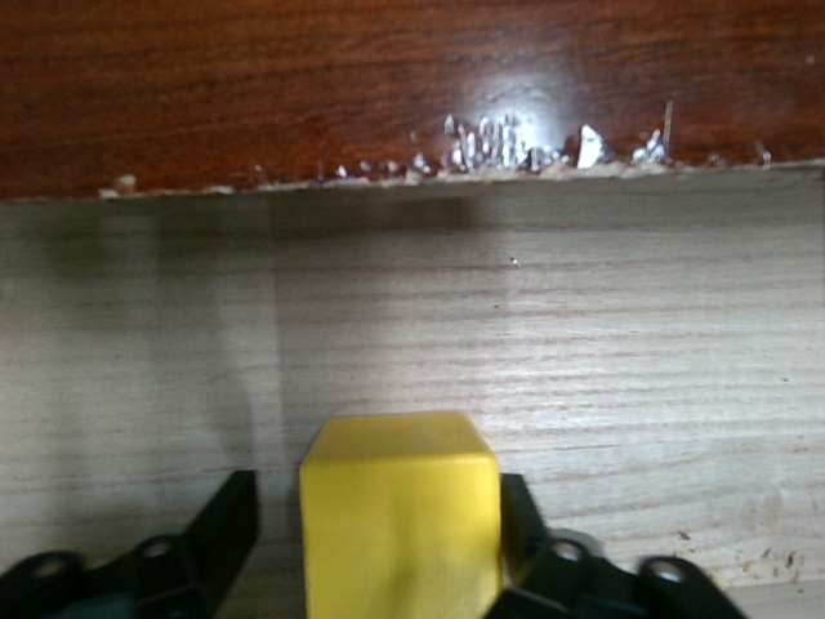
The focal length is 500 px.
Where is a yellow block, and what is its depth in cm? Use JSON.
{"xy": [400, 489], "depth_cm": 12.2}
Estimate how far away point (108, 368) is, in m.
0.164
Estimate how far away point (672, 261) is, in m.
0.175
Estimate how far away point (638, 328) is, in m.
0.174
